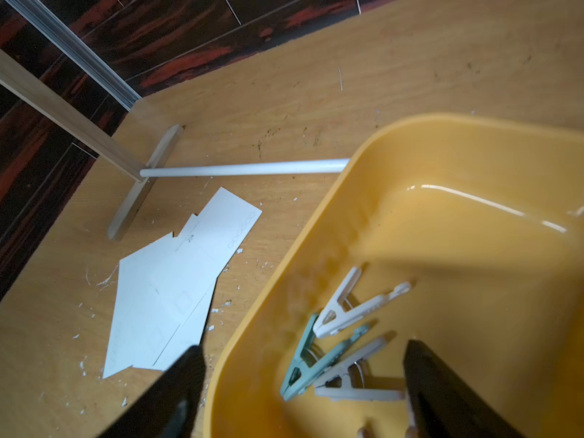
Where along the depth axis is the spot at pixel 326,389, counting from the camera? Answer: Close to 16.8 centimeters.
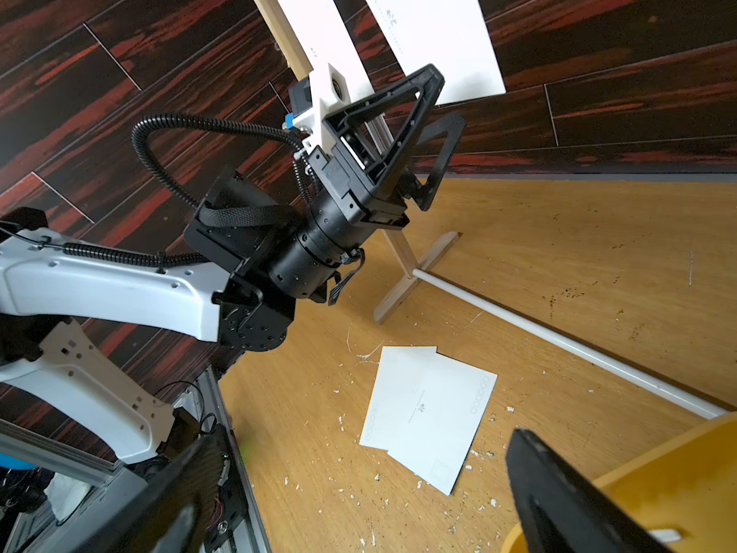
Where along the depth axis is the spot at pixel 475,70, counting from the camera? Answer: Close to 20.9 centimeters.
